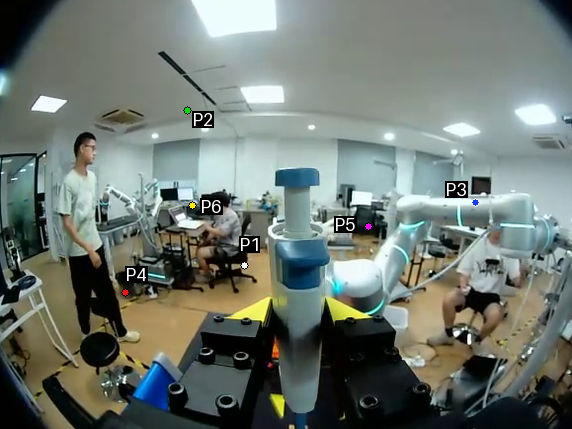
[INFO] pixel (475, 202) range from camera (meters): 0.43
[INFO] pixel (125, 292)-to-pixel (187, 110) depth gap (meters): 1.34
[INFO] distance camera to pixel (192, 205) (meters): 4.74
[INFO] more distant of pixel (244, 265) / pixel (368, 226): pixel (368, 226)
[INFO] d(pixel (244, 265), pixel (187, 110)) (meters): 2.92
